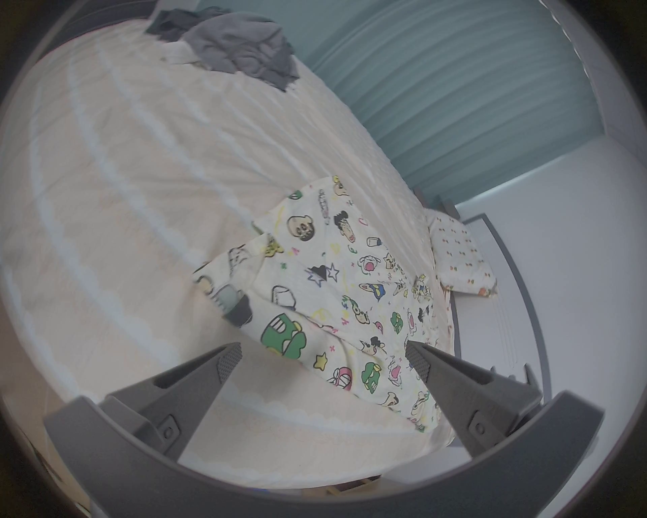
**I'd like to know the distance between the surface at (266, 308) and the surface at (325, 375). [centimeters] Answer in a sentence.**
Between the surface at (266, 308) and the surface at (325, 375), the distance is 10 cm.

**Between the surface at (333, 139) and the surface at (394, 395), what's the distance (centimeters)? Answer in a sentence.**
The actual distance between the surface at (333, 139) and the surface at (394, 395) is close to 63 cm.

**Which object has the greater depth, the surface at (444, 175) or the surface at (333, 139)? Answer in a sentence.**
Of the surface at (444, 175) and the surface at (333, 139), the one with the larger depth is the surface at (444, 175).

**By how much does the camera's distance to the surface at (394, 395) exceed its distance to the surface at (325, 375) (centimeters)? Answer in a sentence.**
The extra depth of the surface at (394, 395) over the surface at (325, 375) is 6 cm.

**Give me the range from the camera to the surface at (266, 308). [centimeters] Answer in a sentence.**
From where the picture was taken, the surface at (266, 308) is about 15 cm away.

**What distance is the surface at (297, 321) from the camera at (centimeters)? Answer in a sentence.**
By my estimate, the surface at (297, 321) is 17 cm from the camera.

